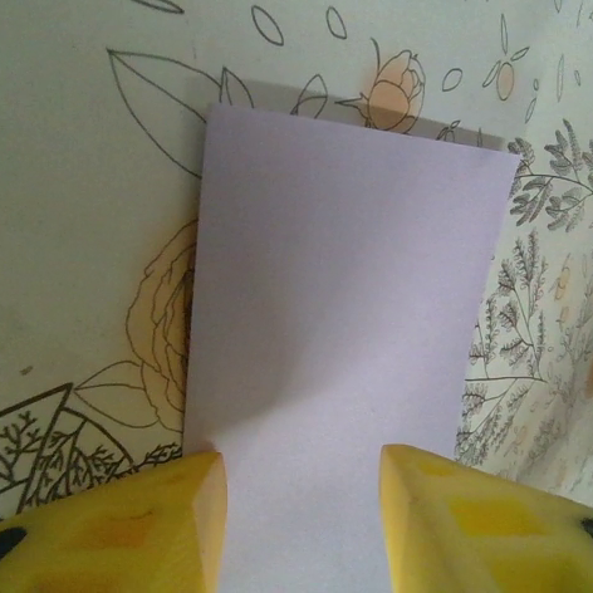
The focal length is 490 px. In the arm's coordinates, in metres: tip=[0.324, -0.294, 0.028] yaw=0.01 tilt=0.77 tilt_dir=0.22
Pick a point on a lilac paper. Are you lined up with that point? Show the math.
Lilac paper: at (347, 238)
Where the gripper would land if lowered vertically: (272, 451)
Error right in the image ≈ 0.019 m
Error up in the image ≈ 0.042 m
Image right, in the arm's axes = (cos(yaw), sin(yaw)) = (cos(0.01), sin(0.01)) = (1.000, 0.010)
Image up, in the arm's axes = (-sin(yaw), cos(yaw)) = (-0.010, 1.000)
Move = error right × image right + error up × image up = 0.019 × (1.000, 0.010) + 0.042 × (-0.010, 1.000) = (0.019, 0.042) m
Target = tip + move = (0.324, -0.294) + (0.019, 0.042) = (0.343, -0.252) m
Length of the move = √(0.019² + 0.042²) = 0.046 m
Lined up (within 0.02 m)? 0.046 ≥ 0.02, so no
